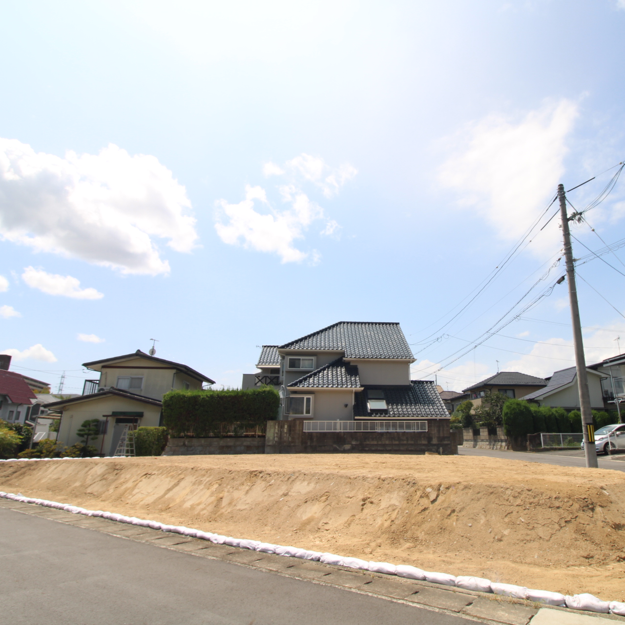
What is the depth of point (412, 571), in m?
5.227
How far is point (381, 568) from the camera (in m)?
5.410
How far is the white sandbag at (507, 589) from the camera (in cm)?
460.9
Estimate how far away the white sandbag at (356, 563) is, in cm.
564.5
